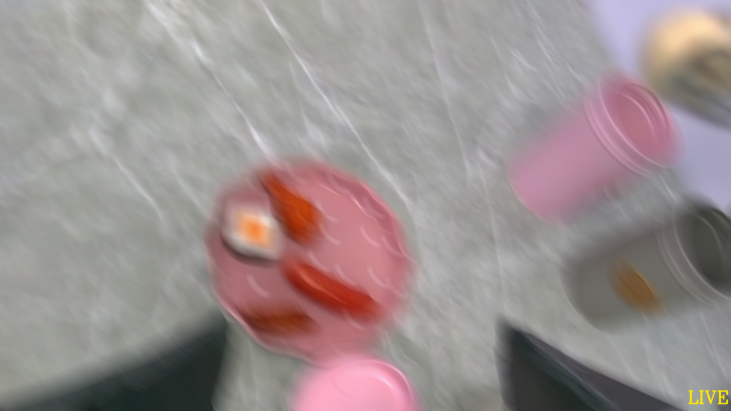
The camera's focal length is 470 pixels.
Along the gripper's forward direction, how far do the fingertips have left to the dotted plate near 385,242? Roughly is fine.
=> 10 inches
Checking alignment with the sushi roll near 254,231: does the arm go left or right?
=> Left
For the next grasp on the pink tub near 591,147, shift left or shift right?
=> Right
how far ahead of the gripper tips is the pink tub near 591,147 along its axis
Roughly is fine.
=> 14 inches
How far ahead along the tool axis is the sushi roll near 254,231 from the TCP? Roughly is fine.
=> 8 inches
